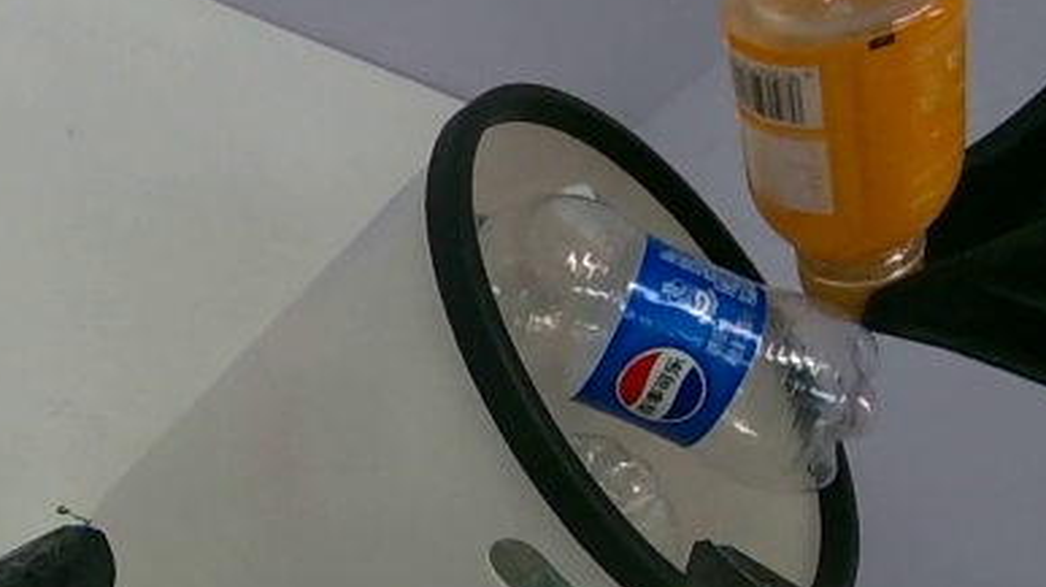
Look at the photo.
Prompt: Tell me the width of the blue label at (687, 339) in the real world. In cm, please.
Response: 4.0 cm.

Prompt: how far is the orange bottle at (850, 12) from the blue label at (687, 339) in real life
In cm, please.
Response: 9.6 cm.

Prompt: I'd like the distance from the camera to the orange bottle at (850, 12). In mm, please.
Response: 278 mm.

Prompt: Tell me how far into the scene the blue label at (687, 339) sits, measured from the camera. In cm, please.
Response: 31.1 cm.

